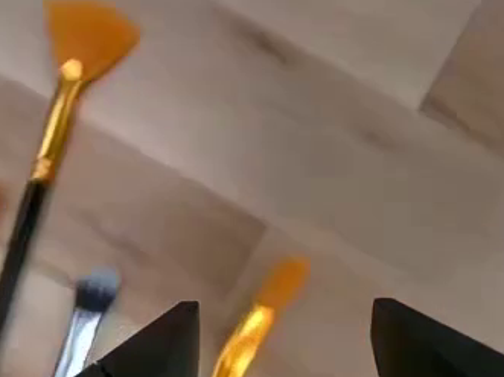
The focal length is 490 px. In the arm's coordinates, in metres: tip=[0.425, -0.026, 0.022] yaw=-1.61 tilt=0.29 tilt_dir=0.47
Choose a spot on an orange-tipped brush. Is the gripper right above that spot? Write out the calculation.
Orange-tipped brush: at (241, 345)
Spot straight below the gripper: (299, 292)
Gap right in the picture ≈ -0.015 m
Gap up in the picture ≈ -0.015 m
Picture right, in the arm's axes = (cos(yaw), sin(yaw)) = (cos(-1.61), sin(-1.61)) = (-0.039, -0.999)
Picture up, in the arm's axes = (-sin(yaw), cos(yaw)) = (0.999, -0.039)
Move = gap right * picture right + gap up * picture up = -0.015 * (-0.039, -0.999) + (-0.015) * (0.999, -0.039) = (-0.014, 0.016) m
Goal = tip + move = (0.425, -0.026) + (-0.014, 0.016) = (0.411, -0.010) m
Distance to move = sqrt((-0.014)^2 + 0.016^2) = 0.021 m
Lined up (within 0.02 m)? 0.021 >= 0.02, so no
